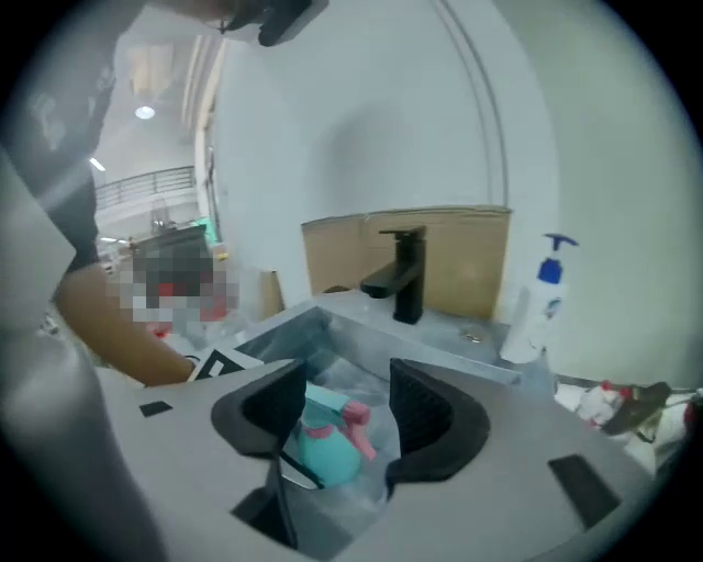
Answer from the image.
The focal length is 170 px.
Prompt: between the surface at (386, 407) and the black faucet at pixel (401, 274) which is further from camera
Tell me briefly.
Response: The surface at (386, 407).

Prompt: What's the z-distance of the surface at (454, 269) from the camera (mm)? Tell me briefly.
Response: Estimated at 313 mm.

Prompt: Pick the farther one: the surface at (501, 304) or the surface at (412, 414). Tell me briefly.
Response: The surface at (501, 304) is farther.

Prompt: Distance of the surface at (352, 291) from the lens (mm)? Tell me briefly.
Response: 489 mm or so.

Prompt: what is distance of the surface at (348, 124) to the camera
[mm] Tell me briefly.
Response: Estimated at 374 mm.

